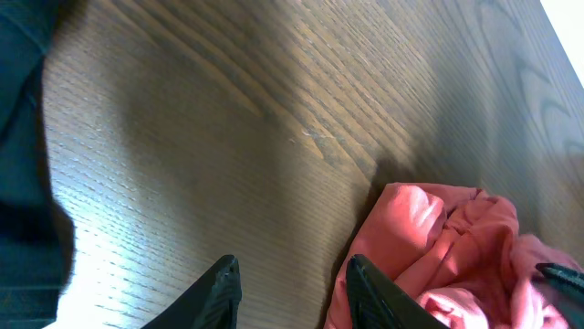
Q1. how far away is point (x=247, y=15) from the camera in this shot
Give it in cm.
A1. 19.8 cm

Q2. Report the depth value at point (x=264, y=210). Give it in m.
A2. 0.213 m

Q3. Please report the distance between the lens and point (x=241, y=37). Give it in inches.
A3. 7.7 in

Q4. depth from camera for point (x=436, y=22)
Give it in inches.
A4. 11.6 in

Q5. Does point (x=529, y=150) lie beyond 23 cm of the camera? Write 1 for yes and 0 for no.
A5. 1

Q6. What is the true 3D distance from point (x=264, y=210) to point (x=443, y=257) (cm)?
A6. 13.4 cm

